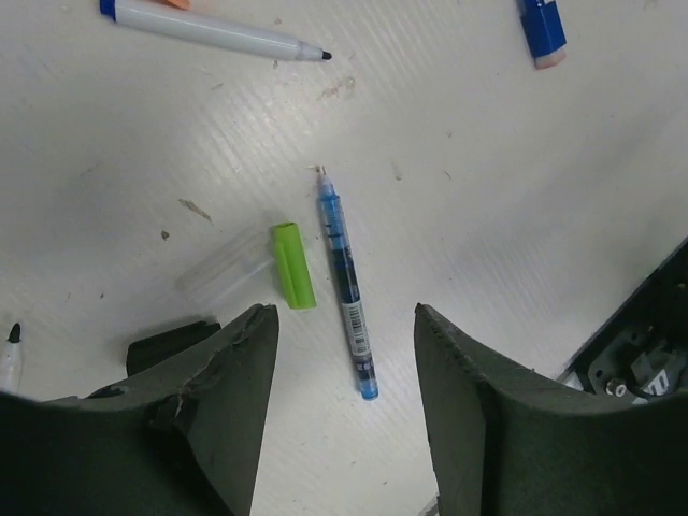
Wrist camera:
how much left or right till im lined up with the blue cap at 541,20 9.7 cm to the right
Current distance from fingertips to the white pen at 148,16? 12.8 cm
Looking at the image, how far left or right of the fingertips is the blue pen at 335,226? 0.5 cm to the left
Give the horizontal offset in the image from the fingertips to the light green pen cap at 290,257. 2.5 cm to the left
